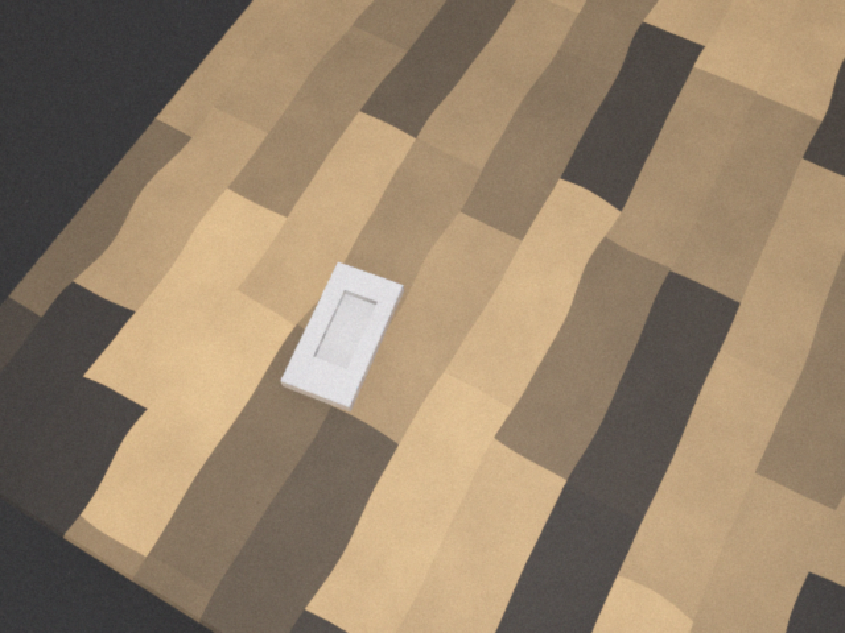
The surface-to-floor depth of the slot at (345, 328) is 6 mm.
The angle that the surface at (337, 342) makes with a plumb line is 90°.
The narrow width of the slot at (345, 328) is 20 mm.
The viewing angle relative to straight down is 23°.
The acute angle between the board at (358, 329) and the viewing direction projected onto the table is 21°.
